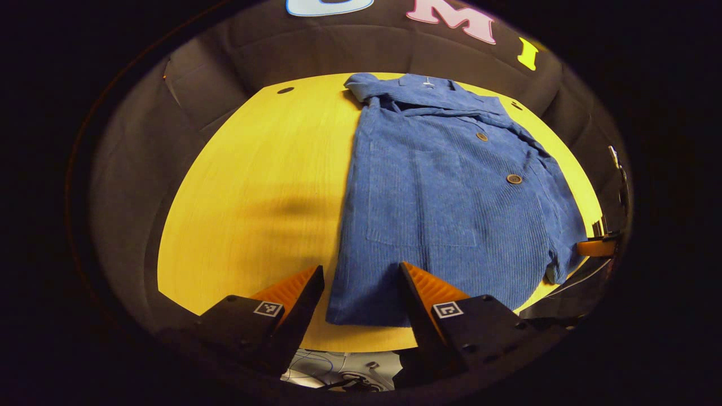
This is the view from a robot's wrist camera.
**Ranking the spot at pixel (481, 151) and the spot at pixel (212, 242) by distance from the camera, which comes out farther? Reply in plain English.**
The spot at pixel (481, 151), I'd say.

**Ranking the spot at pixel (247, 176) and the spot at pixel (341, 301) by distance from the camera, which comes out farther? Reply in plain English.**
The spot at pixel (247, 176), I'd say.

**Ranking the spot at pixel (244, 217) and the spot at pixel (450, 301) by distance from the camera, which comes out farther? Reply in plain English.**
The spot at pixel (244, 217), I'd say.

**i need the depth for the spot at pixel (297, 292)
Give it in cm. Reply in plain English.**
Around 9.8 cm.

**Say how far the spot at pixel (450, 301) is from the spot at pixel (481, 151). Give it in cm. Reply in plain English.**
~24.1 cm

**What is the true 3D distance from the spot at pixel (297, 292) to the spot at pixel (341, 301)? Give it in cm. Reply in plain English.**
They're about 5.6 cm apart.

